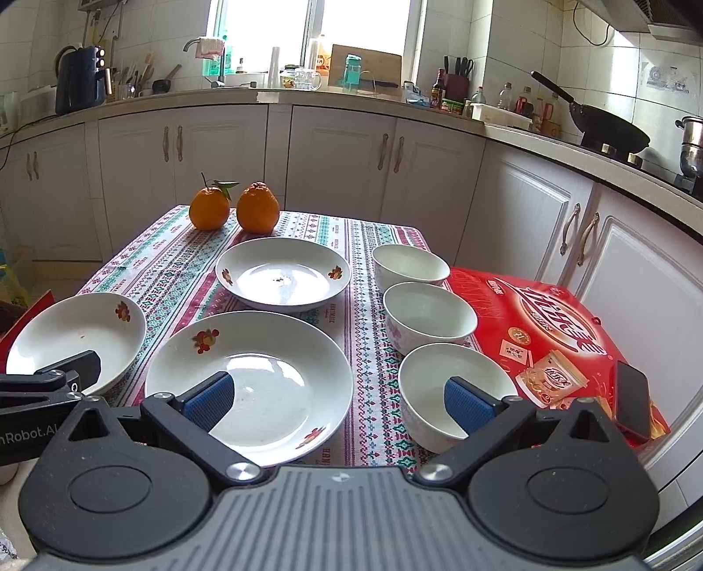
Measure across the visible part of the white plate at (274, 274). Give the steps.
Physical size ≈ 18.1 cm
Opposite edges: (215, 266), (348, 283)
Size in the image = sqrt((348 - 215)^2 + (283 - 266)^2) = 134 px
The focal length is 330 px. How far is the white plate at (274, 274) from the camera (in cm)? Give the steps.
Distance = focal length * physical size / size in the image = 330 * 18.1 / 134 = 44.6 cm
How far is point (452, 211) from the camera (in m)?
1.29
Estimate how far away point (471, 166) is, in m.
1.17
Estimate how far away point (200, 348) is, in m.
0.31
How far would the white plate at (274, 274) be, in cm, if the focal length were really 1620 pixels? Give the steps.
Distance = focal length * physical size / size in the image = 1620 * 18.1 / 134 = 218.8 cm
